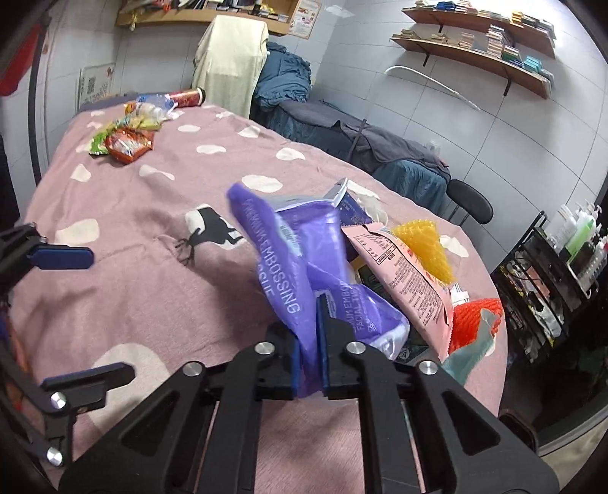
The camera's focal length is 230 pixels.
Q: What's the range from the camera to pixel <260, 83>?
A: 169.8 centimeters
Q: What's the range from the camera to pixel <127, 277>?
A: 15.6 centimeters
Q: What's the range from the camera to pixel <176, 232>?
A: 20.5 centimeters
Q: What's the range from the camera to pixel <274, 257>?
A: 10.4 centimeters
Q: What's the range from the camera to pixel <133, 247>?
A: 18.6 centimeters
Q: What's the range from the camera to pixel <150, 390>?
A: 9.7 centimeters
